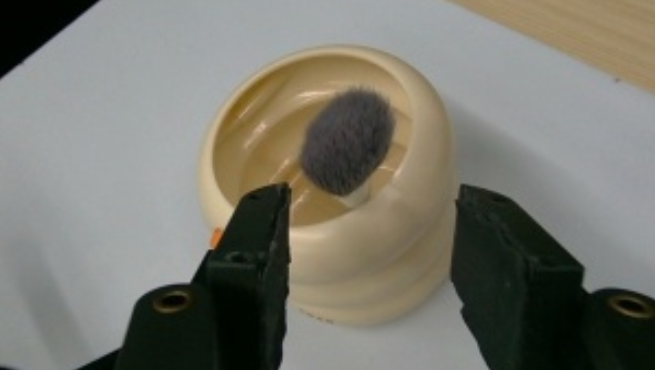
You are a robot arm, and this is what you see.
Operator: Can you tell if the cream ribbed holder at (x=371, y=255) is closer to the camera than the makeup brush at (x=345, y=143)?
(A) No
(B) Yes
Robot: (A) No
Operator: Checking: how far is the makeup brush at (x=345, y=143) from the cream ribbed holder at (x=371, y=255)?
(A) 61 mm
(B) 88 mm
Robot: (A) 61 mm
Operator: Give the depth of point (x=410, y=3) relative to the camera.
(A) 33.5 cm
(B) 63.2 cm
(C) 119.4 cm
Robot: (A) 33.5 cm
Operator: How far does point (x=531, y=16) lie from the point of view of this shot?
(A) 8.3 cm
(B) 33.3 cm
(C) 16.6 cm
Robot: (B) 33.3 cm
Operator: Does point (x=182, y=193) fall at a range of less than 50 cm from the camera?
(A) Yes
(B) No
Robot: (A) Yes
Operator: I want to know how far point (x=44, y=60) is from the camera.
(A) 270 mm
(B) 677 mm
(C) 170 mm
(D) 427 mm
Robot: (D) 427 mm
